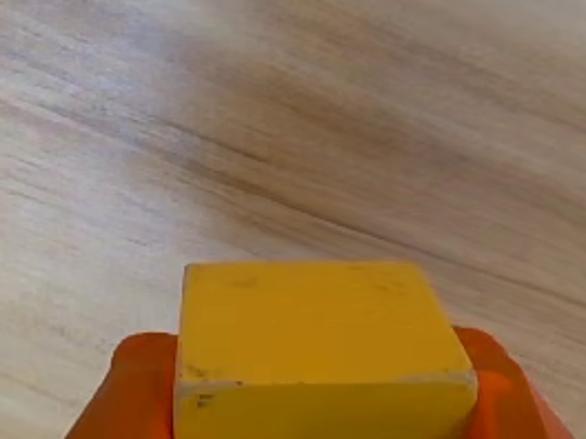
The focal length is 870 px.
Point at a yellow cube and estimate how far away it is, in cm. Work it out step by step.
Pixel: (327, 382)
Opposite edges: (175, 420), (466, 417)
Size in pixels = sqrt((466 - 175)^2 + (420 - 417)^2) = 291 px
Actual size: about 4.0 cm
Distance = focal length * actual size / size in pixels = 870 * 4.0 / 291 = 12.0 cm
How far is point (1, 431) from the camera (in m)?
0.224
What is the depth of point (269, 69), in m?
0.188
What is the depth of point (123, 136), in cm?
19.3
